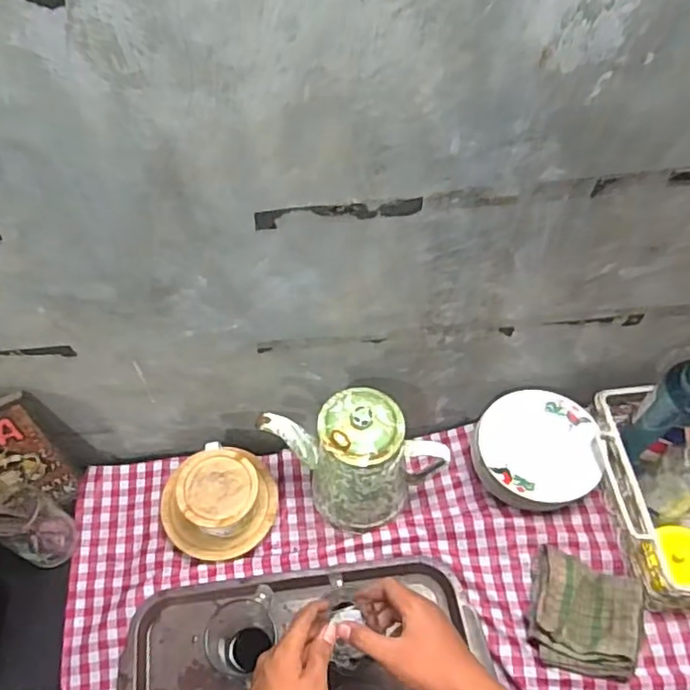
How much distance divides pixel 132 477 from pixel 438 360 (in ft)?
1.525

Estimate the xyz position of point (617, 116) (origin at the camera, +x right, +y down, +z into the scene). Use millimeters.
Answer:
(210, -176, 508)

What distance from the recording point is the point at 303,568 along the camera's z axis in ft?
2.494

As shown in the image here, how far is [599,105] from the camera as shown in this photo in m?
0.497

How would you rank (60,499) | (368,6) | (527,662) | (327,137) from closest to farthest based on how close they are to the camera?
(368,6) → (327,137) → (527,662) → (60,499)

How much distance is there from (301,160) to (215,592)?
53.9cm

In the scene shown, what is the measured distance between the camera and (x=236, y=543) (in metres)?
0.767

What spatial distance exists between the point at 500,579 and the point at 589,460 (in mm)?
182

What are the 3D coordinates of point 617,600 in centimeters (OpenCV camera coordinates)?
(31.2, 29.5, 70.9)

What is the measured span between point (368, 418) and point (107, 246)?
1.050ft

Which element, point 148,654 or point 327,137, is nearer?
point 327,137

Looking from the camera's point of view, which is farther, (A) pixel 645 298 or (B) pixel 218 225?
(A) pixel 645 298

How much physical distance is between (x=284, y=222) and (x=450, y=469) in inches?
17.96

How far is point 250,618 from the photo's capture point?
0.661m

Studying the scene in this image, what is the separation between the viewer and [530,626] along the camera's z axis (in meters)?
0.695

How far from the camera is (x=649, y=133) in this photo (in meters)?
0.527

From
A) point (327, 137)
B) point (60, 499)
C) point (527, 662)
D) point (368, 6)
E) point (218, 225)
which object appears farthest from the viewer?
point (60, 499)

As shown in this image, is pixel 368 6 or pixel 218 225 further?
pixel 218 225

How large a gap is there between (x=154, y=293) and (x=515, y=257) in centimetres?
36.3

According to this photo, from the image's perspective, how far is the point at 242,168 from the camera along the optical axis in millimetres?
500

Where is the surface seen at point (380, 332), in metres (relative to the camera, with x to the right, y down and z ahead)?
(0.039, -0.012, 0.702)

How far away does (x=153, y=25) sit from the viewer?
404 millimetres

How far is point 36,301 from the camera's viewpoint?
0.601 metres
